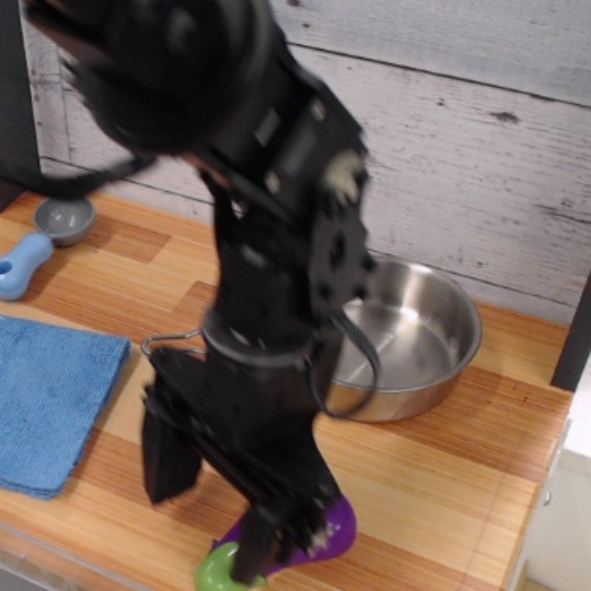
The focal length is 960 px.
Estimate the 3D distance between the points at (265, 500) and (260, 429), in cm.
2.8
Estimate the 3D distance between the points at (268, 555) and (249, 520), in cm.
1.5
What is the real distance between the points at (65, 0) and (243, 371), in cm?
16.9
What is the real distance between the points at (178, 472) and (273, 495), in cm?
6.3
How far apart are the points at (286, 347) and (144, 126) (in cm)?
12.5
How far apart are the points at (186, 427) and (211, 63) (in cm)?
20.1
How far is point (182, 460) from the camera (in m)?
0.41
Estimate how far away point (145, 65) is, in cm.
19.8
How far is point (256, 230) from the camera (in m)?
0.32
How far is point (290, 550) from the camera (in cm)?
38.5
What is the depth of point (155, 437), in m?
0.39
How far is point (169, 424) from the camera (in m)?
0.39
